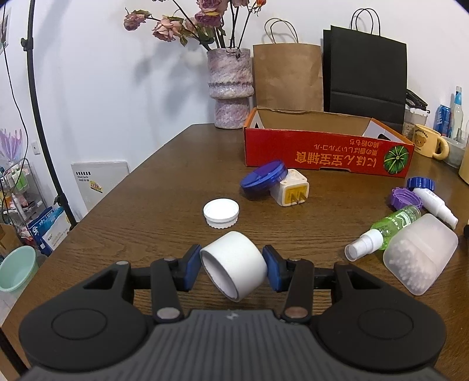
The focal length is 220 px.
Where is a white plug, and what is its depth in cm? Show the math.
Position in the image: (290, 190)
Endpoints: (279, 205), (304, 176)
Apparent size = √((304 − 279)² + (205 − 176)²) = 38 px
True size ≈ 5.0 cm
Distance from the camera = focal length × true size ÷ apparent size = 220 × 5.0 ÷ 38 = 28.9 cm
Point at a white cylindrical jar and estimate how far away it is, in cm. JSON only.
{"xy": [234, 271], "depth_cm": 11.9}
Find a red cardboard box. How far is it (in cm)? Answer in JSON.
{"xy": [325, 152], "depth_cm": 34.3}
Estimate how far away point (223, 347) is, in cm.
4.5
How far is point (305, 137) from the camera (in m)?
0.34
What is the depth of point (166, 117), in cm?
75.3
